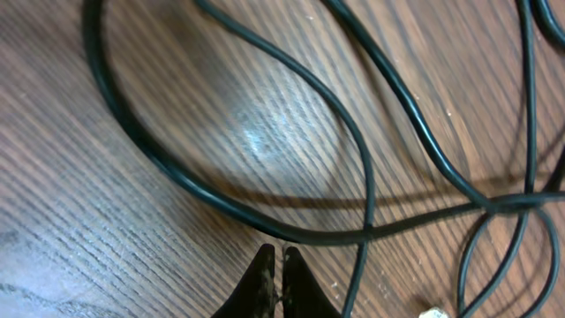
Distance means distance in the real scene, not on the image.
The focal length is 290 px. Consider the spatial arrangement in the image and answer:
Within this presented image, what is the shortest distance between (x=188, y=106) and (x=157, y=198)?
0.118 feet

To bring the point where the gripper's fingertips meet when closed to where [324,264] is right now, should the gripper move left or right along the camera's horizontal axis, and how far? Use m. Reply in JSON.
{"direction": "right", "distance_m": 0.020}

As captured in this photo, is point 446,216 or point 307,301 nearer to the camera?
point 307,301

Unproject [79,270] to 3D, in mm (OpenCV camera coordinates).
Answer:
(-74, 41, 104)

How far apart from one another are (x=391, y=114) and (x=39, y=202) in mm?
137

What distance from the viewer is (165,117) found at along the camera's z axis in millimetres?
102

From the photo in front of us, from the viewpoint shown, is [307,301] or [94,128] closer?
[307,301]

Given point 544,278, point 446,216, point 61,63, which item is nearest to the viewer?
point 61,63

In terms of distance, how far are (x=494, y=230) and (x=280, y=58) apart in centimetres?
14.6

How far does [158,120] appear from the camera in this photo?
101 millimetres

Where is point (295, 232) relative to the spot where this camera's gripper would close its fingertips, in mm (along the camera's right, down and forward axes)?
(6, -3, 25)

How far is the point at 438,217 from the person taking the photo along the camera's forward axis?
141 millimetres

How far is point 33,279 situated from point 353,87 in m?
0.138

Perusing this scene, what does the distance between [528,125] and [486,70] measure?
41 millimetres

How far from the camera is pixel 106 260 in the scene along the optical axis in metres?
0.106

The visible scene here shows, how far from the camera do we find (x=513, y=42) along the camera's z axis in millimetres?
134

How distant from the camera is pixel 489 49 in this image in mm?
131

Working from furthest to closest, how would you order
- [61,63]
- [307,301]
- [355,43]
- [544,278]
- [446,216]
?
[544,278] > [446,216] > [355,43] > [61,63] > [307,301]

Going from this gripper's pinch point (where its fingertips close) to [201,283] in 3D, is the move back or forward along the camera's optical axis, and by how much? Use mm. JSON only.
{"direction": "forward", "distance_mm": 22}

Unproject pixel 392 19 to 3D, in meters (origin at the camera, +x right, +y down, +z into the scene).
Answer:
(0.044, -0.057, 0.116)

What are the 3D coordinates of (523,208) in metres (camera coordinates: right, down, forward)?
(0.129, 0.027, 0.152)

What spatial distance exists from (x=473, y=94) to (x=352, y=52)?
0.066 m

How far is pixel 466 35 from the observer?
4.98 inches

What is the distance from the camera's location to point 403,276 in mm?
144

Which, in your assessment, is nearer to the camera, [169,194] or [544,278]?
[169,194]

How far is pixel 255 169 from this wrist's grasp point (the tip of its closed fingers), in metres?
0.036

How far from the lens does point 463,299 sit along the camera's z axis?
15.6 centimetres
